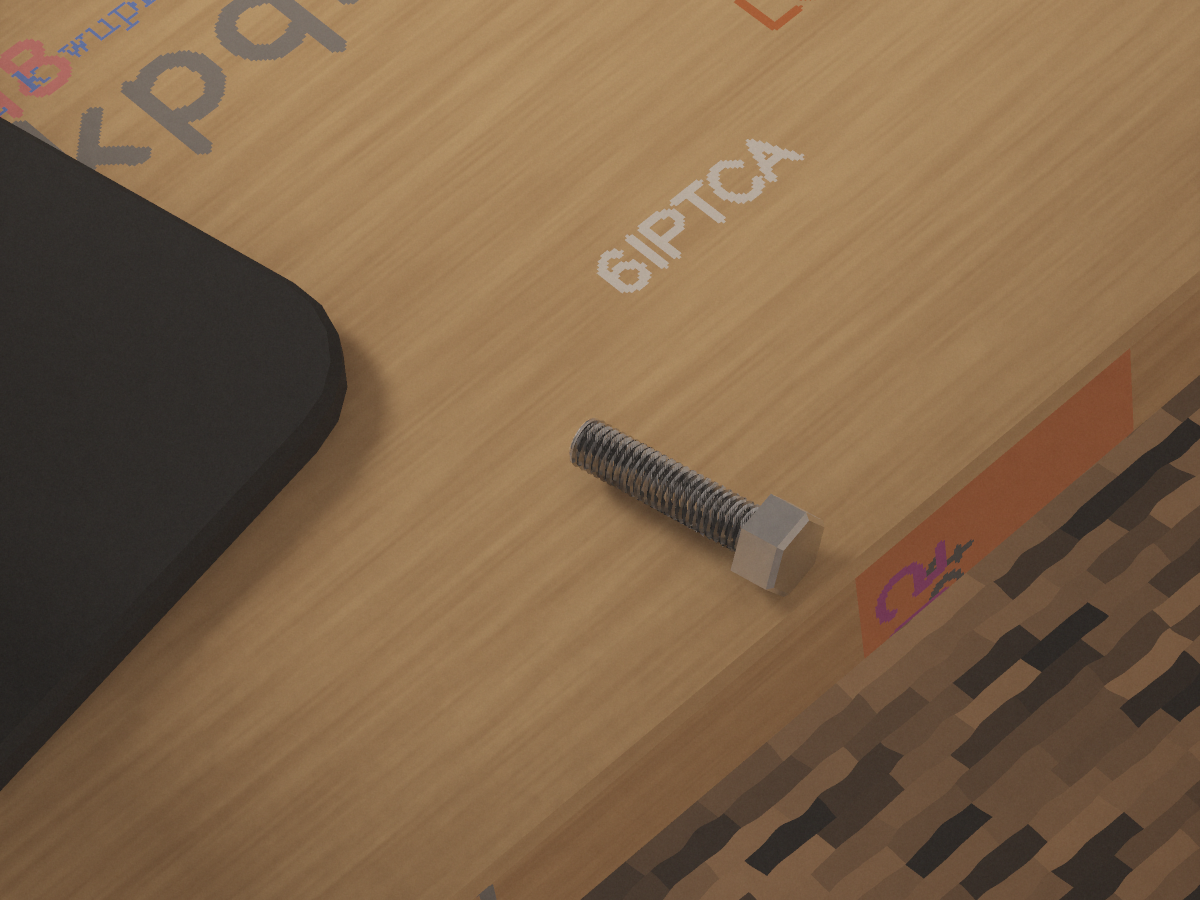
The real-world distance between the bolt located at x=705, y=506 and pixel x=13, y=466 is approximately 130 millimeters.
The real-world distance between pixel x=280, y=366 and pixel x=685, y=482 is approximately 83 millimeters.
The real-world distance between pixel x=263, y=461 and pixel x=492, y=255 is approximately 67 millimeters.
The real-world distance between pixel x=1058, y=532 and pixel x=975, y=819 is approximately 135 millimeters.
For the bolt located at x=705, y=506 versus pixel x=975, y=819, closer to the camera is the bolt located at x=705, y=506.
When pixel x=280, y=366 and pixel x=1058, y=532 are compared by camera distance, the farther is pixel x=1058, y=532.
